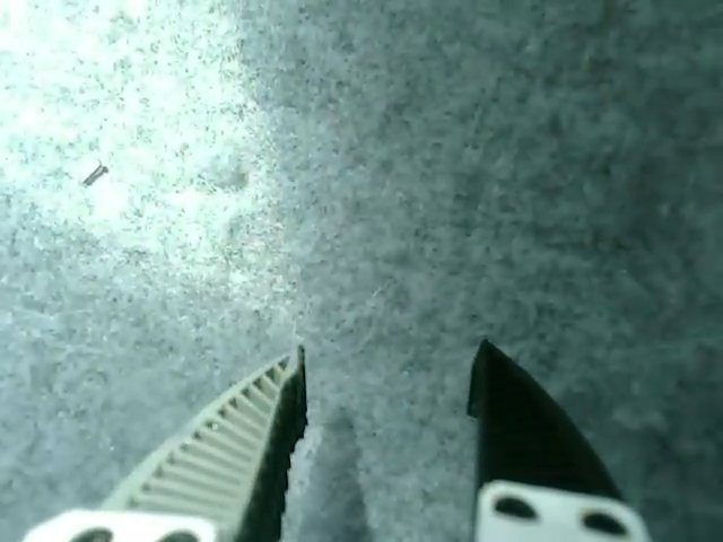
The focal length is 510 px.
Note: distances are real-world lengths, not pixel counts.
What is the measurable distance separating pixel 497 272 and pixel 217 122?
3.38 inches

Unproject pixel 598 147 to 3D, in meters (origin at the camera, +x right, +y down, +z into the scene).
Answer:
(0.062, -0.029, 0.129)

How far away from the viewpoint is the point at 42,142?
0.489ft

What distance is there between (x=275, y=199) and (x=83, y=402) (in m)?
0.078

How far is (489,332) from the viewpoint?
0.130 m

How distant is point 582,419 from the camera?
12.8cm

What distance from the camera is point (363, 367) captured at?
13.3 cm

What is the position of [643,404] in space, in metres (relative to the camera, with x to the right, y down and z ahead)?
(0.072, 0.035, 0.126)

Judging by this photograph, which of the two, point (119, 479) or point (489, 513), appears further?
point (119, 479)

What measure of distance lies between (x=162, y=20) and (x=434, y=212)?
0.095 metres

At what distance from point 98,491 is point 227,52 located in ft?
0.415

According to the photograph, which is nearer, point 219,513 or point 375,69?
point 219,513

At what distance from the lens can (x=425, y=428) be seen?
13.1 cm

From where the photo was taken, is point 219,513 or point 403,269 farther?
point 403,269

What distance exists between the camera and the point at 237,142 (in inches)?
5.55

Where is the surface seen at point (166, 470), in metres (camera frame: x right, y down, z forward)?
(-0.031, 0.035, 0.086)

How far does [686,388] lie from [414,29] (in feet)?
0.371

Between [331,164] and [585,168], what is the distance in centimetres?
6.4

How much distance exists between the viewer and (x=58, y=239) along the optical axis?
0.147m

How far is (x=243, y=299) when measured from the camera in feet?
0.455

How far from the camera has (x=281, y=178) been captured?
13.7 centimetres
